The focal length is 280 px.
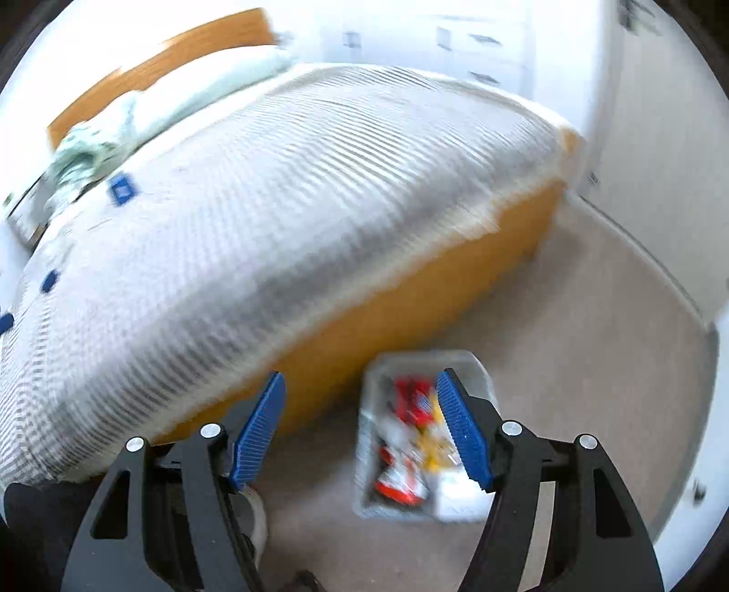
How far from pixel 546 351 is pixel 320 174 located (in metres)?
0.631

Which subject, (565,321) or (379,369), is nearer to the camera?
(379,369)

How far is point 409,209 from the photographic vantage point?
27.6 cm

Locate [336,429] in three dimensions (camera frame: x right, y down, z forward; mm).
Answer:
(-55, 269, 552)

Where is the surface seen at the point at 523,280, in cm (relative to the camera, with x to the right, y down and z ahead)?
(45.2, -6.3, 69.5)

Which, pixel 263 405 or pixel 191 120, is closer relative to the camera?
pixel 263 405

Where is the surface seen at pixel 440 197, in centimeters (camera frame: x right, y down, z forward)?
(8.6, -11.7, 28.6)

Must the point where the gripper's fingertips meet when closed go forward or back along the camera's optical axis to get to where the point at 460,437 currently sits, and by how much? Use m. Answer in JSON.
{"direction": "back", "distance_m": 0.040}

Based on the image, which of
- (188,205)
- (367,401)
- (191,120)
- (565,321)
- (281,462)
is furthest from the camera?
(191,120)

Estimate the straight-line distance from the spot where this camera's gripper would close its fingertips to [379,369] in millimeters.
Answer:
337

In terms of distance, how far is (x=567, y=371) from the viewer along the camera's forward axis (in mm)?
530

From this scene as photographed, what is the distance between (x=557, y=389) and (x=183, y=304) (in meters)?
0.711

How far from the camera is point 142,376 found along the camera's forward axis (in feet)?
0.659

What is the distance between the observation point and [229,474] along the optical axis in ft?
0.203

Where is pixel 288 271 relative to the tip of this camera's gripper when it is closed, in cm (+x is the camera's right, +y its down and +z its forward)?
(-6.6, -6.5, 11.2)

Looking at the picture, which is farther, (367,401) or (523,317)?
(523,317)

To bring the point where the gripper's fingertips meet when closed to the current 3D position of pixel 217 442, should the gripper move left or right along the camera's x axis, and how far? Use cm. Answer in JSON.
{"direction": "left", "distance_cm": 4.6}

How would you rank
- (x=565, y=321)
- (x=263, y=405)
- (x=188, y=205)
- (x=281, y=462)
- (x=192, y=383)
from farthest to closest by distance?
(x=565, y=321)
(x=281, y=462)
(x=188, y=205)
(x=192, y=383)
(x=263, y=405)

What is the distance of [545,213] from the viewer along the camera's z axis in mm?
555

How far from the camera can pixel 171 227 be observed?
0.872 feet

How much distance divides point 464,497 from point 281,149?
51.2cm

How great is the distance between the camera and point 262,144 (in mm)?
370

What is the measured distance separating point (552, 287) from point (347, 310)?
25.98 inches

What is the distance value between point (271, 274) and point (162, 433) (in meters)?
0.241

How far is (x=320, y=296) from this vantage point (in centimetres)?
27.6

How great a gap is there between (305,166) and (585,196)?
3.632 feet

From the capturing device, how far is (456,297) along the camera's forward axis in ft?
1.737
